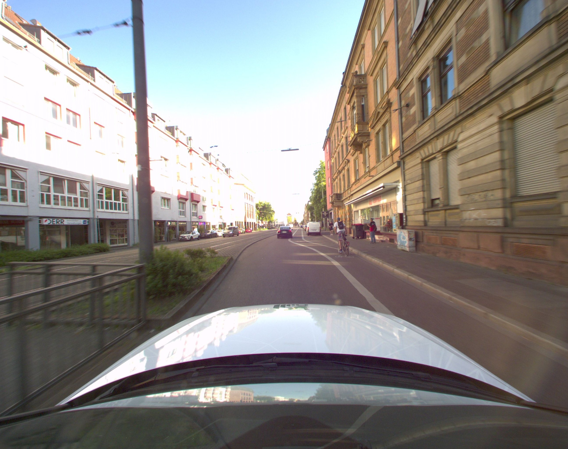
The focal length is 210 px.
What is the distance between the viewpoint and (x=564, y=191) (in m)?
4.39

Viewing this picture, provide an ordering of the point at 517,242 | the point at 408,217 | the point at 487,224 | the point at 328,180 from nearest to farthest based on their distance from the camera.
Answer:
the point at 517,242
the point at 487,224
the point at 408,217
the point at 328,180

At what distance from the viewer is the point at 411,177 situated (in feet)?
34.1

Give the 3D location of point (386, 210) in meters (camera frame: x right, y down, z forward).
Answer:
(7.39, -0.94, 15.97)

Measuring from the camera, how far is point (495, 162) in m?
5.90

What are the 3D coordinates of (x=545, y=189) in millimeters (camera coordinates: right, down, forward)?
(6089, -780, 5014)

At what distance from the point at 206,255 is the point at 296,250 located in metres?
6.08

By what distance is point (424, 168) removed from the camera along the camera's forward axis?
948 cm

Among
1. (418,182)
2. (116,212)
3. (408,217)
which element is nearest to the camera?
(418,182)

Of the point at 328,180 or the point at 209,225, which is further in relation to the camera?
the point at 209,225

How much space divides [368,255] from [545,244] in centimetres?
548

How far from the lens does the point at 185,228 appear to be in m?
40.8

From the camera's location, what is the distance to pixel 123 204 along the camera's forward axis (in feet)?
76.4

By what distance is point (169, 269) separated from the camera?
3.99m

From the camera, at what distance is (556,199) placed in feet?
14.9

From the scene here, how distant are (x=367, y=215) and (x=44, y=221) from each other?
25.8 meters

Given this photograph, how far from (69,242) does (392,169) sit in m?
29.0

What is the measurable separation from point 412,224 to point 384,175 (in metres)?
4.22

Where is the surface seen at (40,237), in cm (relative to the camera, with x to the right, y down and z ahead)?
(-1838, 107, 1579)

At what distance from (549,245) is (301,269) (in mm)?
6088

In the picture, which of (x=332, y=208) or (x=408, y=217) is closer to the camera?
(x=408, y=217)

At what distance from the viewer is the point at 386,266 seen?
291 inches
